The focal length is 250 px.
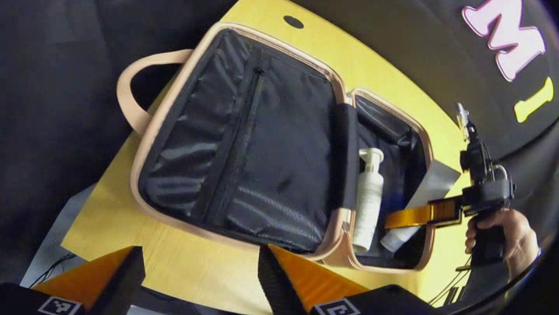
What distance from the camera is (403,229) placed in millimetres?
398

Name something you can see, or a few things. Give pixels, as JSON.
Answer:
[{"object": "suitcase", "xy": [244, 158]}, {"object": "pink handle", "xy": [126, 88]}]

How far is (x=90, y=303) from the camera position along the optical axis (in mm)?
57

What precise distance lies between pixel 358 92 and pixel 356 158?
0.526 ft

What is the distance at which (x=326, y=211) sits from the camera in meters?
0.33

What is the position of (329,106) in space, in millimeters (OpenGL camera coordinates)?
(88, 96, -413)

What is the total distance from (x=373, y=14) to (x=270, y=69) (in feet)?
1.56

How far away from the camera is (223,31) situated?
33.3cm

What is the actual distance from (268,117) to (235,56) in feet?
0.39

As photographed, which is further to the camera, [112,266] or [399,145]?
[399,145]

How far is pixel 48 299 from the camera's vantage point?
4.6cm

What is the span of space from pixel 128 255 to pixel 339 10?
2.548 feet

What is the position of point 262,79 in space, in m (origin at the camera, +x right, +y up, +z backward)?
(-0.022, 0.132, -0.359)

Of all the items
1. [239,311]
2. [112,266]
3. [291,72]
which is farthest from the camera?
[291,72]

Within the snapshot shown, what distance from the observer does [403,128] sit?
497 millimetres

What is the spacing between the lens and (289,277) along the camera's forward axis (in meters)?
0.11

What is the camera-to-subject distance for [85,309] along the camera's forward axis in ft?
0.17

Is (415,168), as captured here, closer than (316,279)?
No
